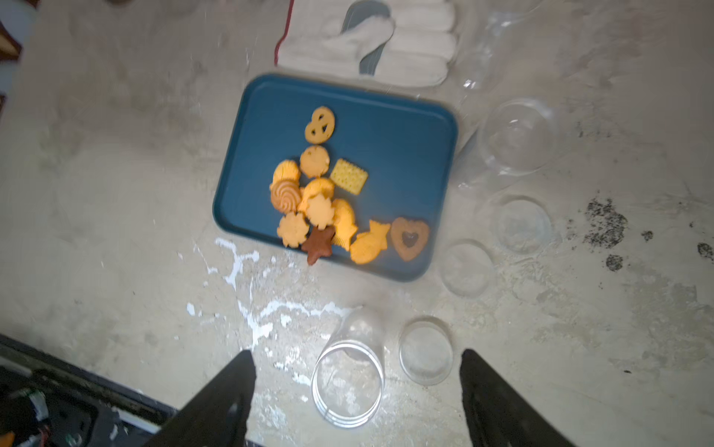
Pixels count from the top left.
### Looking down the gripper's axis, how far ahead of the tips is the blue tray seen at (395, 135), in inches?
12 in ahead.

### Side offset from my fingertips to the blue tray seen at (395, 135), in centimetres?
Estimate: 5 cm right.

